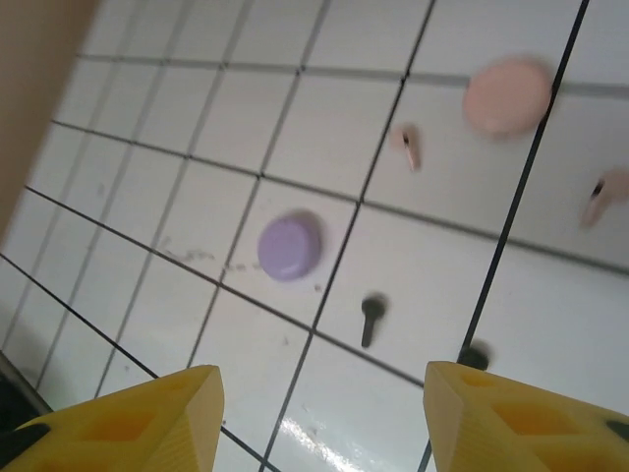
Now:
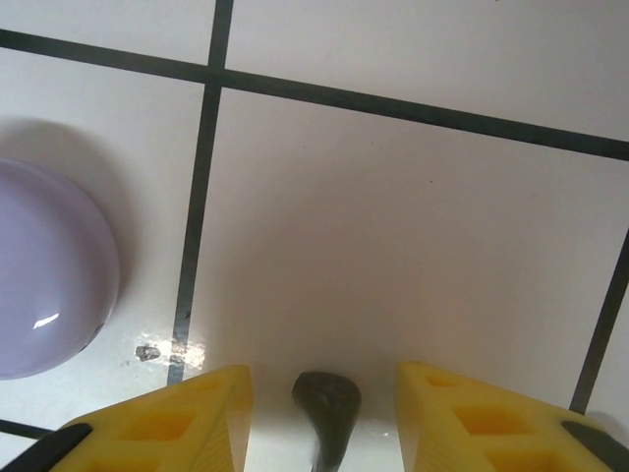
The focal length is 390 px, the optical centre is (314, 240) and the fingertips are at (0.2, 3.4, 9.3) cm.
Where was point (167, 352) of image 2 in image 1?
[324, 290]
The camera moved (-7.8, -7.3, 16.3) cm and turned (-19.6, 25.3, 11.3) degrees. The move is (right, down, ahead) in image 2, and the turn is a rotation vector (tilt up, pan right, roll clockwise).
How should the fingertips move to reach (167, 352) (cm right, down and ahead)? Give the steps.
Same point in image 1: (324, 290)
Lens distortion: small
Without the rotation = (324, 290) rotated by (19.6, -25.3, -11.3) degrees = (137, 167)
Disparity in y = 167 - 352 = -185 px
Pixels from centre = 167 - 240 = -73 px
Depth = (focal length * move down - pixels from centre * move ahead) / disparity = (390 * (-7.3) - (-73) * 16.3) / (-185) = (-2847 - (-1189.9)) / (-185) = -1657.1 / (-185) = 9.0 cm
Right of the camera = (x - centre x) * depth / focal length = (167 - 314) * 9.0 / 390 = -3.4 cm
Down from the camera = (y - centre y) * depth / focal length = (352 - 240) * 9.0 / 390 = 2.6 cm
Offset = (right, down, depth) - fingertips = (-3.4, 2.6, 9.0) - (0.2, 3.4, 9.3) = (-3.6, -0.8, -0.3) cm
Between the fingers? maybe
